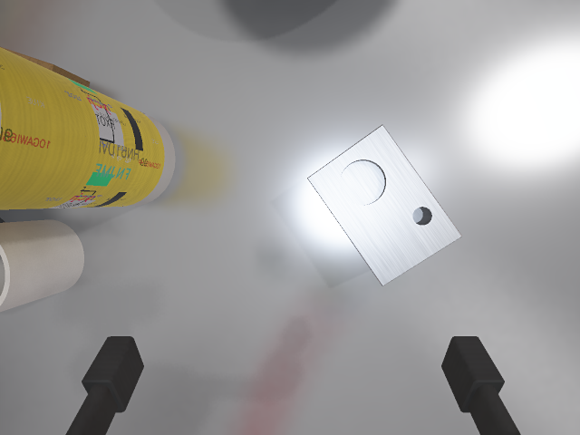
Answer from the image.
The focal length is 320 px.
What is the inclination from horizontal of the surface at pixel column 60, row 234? 90°
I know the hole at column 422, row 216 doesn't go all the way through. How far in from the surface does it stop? 1.8 cm
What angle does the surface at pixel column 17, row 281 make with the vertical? 0°
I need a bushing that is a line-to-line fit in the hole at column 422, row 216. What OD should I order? 1.0 cm
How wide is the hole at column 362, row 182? 2.4 cm
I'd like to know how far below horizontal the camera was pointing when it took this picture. 81°
